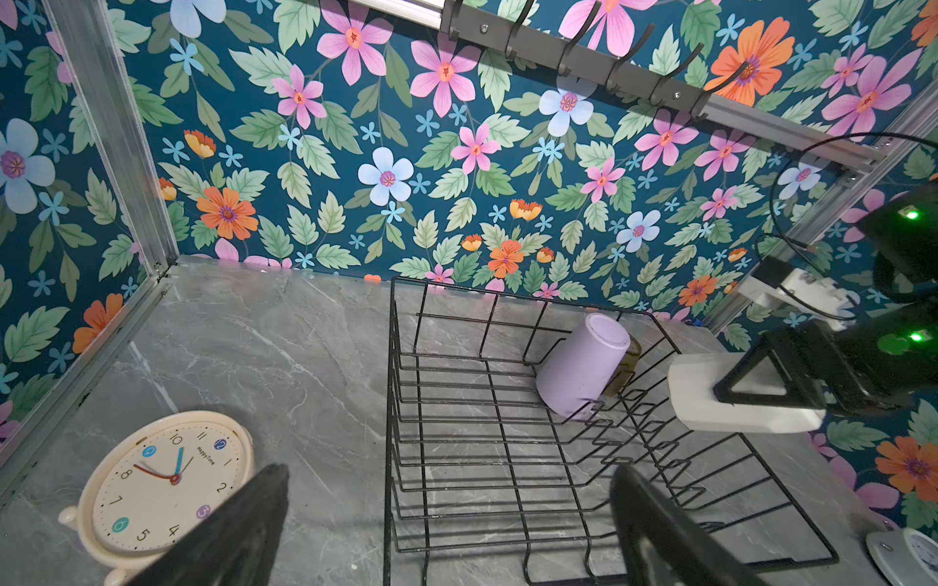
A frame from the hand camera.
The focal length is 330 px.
If the lilac tumbler at x=574, y=375 were in the middle of the frame, which direction, right or left, would the camera turn to put the round cream clock at x=171, y=472 there instead?
[A] right
[B] left
Answer: [B]
Counting items across the picture from one side, which side, left or right, should you count from for the round cream clock at x=171, y=472 to be counted before the lilac tumbler at x=574, y=375?
[A] left
[B] right
Answer: [A]
